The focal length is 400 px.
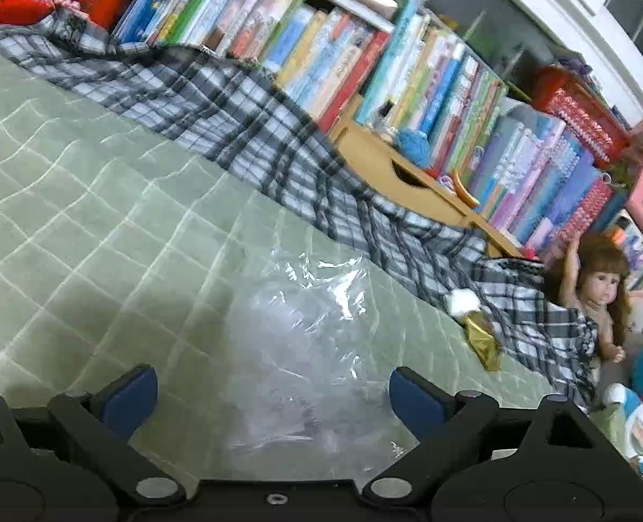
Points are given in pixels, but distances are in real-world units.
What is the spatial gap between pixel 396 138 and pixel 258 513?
60.0 cm

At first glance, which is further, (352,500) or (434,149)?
(434,149)

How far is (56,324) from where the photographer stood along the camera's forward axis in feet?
0.455

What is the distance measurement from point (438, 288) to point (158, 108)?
1.223ft

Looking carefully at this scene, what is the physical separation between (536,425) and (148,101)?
1.478 feet

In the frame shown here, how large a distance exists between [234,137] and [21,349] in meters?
0.388

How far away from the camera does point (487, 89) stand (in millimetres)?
588

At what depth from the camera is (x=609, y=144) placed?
1.941 ft

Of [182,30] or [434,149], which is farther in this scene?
[434,149]

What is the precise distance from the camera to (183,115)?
0.412m

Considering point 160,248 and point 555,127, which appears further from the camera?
point 555,127

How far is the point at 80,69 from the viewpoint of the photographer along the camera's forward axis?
365 mm

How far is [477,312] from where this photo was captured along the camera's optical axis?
0.403 metres

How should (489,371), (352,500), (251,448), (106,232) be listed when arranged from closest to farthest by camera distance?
(352,500)
(251,448)
(106,232)
(489,371)

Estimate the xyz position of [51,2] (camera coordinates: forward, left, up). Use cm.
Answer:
(39.8, 38.0, 39.2)

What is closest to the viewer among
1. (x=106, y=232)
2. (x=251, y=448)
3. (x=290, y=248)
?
(x=251, y=448)

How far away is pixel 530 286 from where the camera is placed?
616 mm

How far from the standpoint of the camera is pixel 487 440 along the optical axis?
0.085 metres

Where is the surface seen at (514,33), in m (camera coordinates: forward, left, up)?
(0.719, -0.445, 0.507)

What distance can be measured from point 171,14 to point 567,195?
2.364 feet

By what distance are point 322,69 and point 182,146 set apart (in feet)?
0.964

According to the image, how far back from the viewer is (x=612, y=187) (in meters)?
0.618

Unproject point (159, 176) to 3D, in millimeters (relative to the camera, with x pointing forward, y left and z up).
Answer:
(267, 114, 61)
